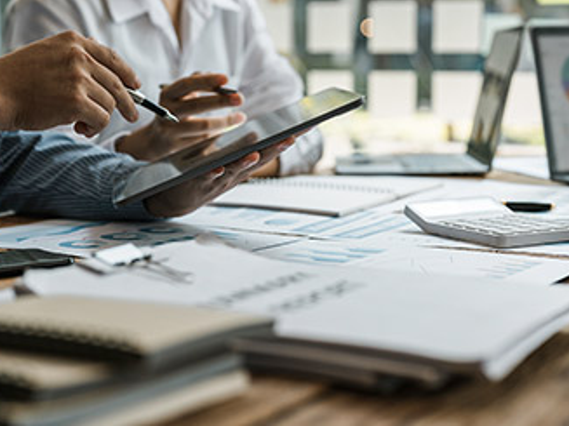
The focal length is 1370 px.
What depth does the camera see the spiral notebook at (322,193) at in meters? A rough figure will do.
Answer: 1.4 m
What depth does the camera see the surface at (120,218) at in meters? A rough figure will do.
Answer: 1.3 m
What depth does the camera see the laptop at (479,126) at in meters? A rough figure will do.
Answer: 1.8 m
